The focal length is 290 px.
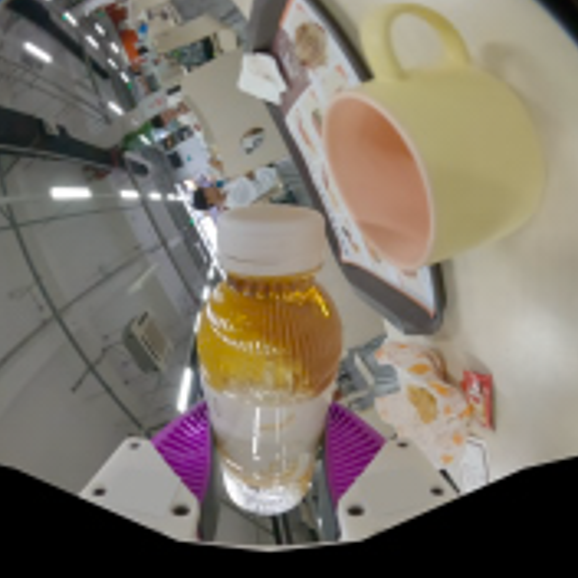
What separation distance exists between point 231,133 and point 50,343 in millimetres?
3813

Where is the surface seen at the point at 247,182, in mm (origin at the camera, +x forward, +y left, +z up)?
(2298, 337, 904)

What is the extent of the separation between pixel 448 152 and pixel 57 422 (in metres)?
3.947

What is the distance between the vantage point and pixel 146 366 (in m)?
4.022

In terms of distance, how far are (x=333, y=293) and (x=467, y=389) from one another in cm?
48.3

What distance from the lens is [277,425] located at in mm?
95

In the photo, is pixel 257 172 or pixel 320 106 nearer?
pixel 320 106

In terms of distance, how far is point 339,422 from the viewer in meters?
0.116

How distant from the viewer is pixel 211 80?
0.551m

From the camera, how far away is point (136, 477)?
6.8cm

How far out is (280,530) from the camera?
4817 millimetres

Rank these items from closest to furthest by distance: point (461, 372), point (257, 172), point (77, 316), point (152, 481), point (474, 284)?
point (152, 481), point (474, 284), point (461, 372), point (257, 172), point (77, 316)

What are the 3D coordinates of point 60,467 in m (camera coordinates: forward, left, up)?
(1.931, 2.583, -2.087)

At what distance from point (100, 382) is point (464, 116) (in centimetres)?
443.0

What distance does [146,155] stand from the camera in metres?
6.508

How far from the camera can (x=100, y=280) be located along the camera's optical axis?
170.18 inches

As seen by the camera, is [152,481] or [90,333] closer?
[152,481]

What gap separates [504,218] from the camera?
0.089m

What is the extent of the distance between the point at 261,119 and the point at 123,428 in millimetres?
4565

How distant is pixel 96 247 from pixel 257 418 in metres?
5.752

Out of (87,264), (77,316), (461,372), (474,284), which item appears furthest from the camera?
(87,264)

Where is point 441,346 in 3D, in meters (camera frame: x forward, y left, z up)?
(0.301, -0.182, -0.067)

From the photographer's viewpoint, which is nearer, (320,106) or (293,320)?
(293,320)
